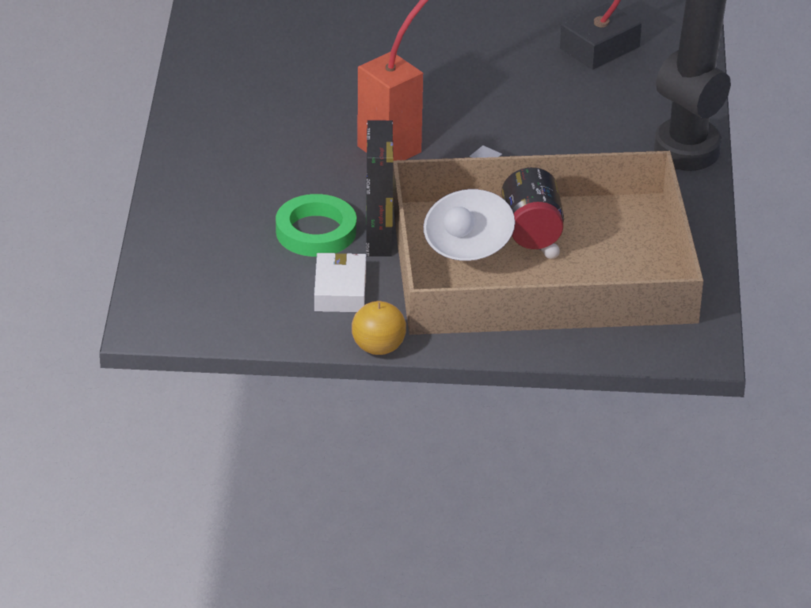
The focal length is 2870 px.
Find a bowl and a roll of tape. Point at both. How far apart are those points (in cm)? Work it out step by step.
Bowl: pixel (483, 231), depth ≈ 401.9 cm
Roll of tape: pixel (316, 241), depth ≈ 403.6 cm
Difference in the image plane ≈ 23.5 cm
Depth difference = 403.6 - 401.9 = 1.7 cm
Total distance = √(difference in the image plane² + depth difference²) = √(23.5² + 1.7²) = 23.6 cm
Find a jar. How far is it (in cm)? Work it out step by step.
Position in the image: (534, 207)
Edges: (524, 169), (544, 247)
Size in pixels = √((544 - 524)² + (247 - 169)²) = 81 px
Physical size ≈ 11.6 cm
Distance from the camera = focal length × physical size / size in pixels = 2870 × 11.6 / 81 = 411.0 cm
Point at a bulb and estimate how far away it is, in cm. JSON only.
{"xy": [551, 251], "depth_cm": 403.1}
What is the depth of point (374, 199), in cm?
398.5
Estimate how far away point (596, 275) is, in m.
4.019
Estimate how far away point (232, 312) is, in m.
3.949
